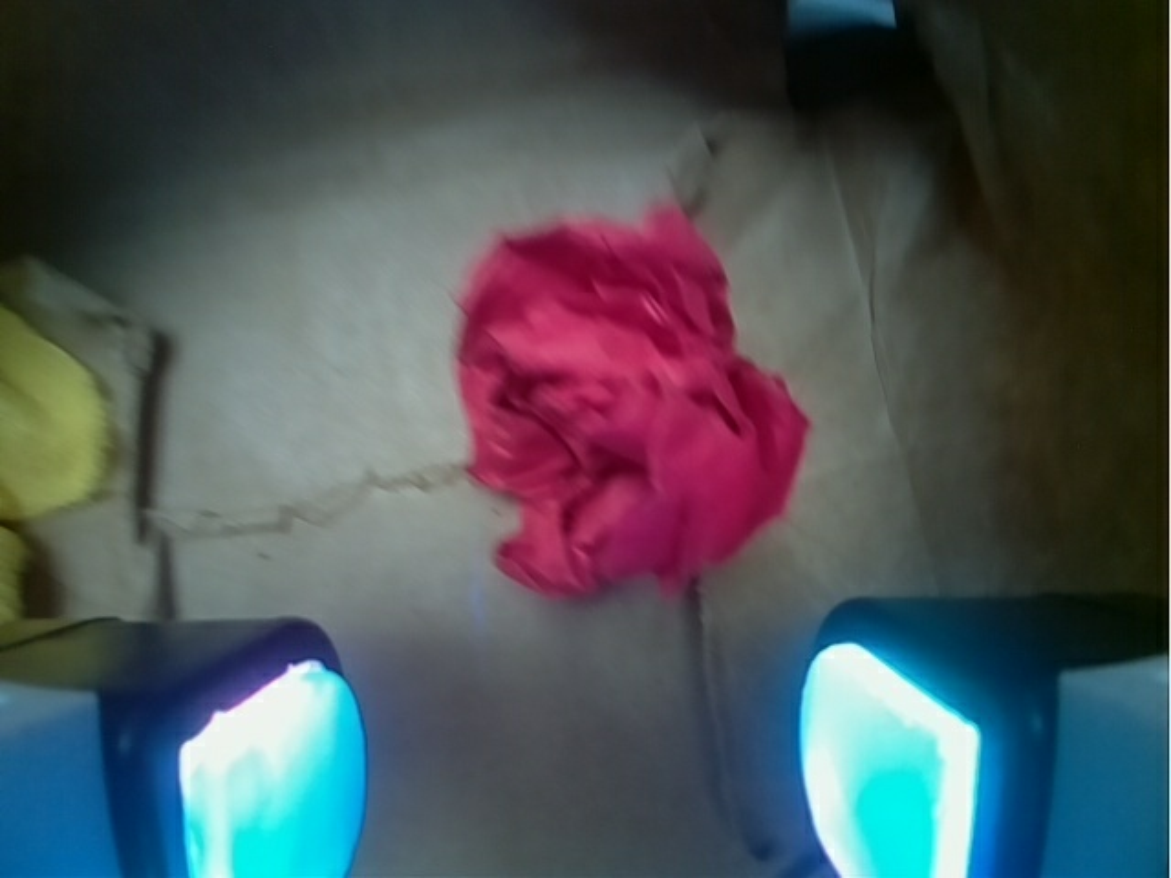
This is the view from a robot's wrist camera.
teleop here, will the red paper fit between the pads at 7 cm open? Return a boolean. True
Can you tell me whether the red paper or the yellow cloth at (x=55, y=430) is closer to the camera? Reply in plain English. The nearer one is the red paper.
